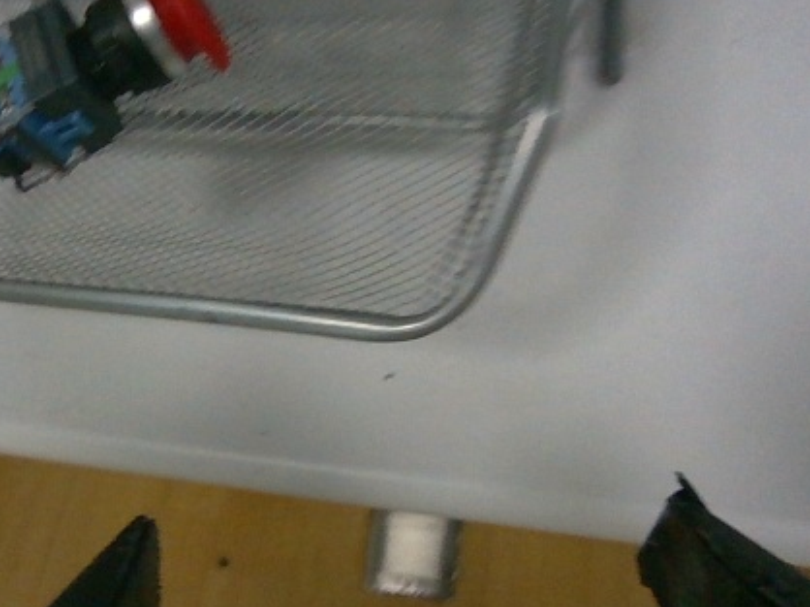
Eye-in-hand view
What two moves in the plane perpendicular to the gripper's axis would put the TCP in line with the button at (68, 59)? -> left 7.6 cm; up 3.2 cm
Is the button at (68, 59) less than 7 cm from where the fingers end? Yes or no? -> no
